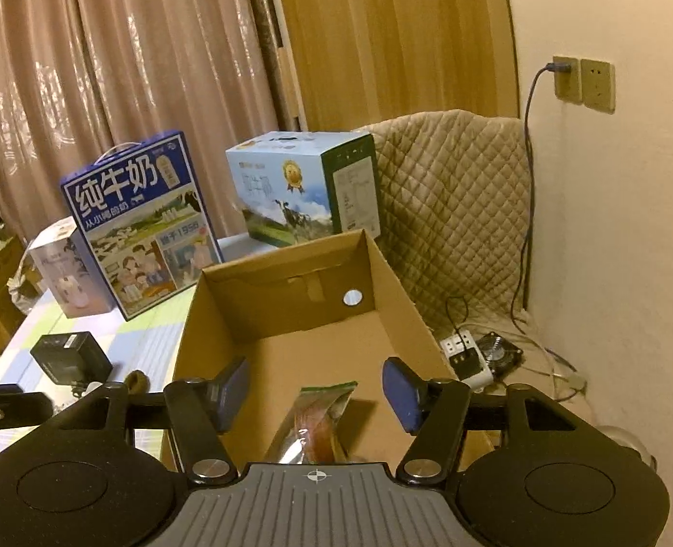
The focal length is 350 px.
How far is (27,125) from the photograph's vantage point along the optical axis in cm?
116.9

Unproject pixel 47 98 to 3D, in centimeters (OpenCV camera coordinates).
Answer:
(-133.8, -84.0, 113.9)

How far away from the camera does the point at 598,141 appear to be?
498 millimetres

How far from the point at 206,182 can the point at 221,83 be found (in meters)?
0.456

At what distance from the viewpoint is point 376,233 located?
64.3 cm

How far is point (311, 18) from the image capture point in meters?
0.575

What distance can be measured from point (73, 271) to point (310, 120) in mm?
553

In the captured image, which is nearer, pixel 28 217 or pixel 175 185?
pixel 175 185

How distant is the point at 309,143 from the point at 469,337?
537mm

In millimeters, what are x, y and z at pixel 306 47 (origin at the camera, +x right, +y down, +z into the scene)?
(-53, -440, 606)

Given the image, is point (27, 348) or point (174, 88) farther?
point (174, 88)

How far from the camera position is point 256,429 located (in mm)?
367

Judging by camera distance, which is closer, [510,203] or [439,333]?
[510,203]

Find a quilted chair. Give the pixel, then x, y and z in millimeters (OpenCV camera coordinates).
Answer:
(452,215), at (256, -128, 763)

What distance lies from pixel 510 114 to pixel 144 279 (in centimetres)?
85.1

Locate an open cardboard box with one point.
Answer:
(394, 282)

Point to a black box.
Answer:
[72,359]

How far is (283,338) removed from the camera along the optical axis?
0.484m

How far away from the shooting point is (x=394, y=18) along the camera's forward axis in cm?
59.0

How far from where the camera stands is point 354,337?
0.468 meters

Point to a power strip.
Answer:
(450, 344)
